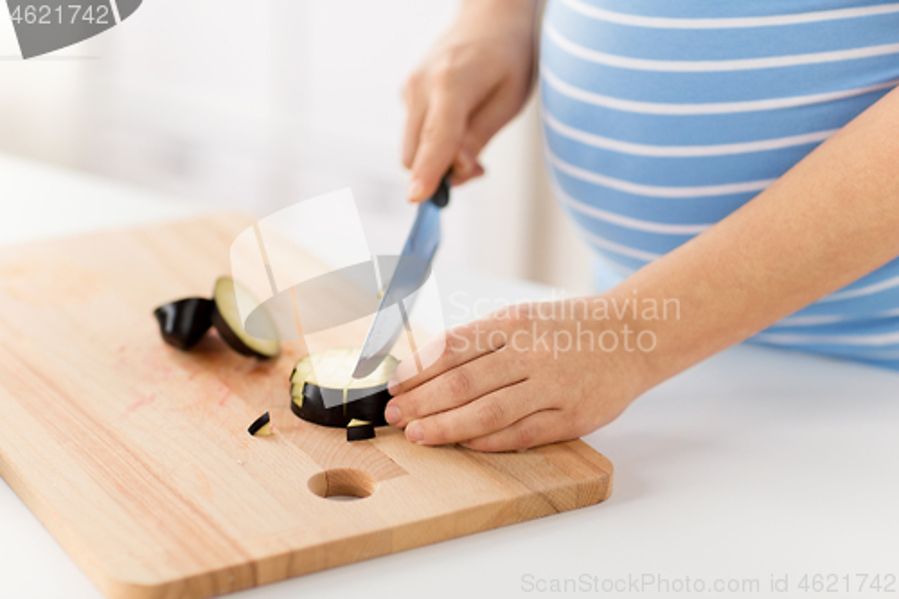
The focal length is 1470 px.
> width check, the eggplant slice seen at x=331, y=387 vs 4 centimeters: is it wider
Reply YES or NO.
YES
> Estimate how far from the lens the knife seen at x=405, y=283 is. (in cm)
~103.7 centimeters
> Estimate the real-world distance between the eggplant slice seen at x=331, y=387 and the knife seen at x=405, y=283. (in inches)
~4.7 inches
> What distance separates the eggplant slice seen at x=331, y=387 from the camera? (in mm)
~951 millimeters
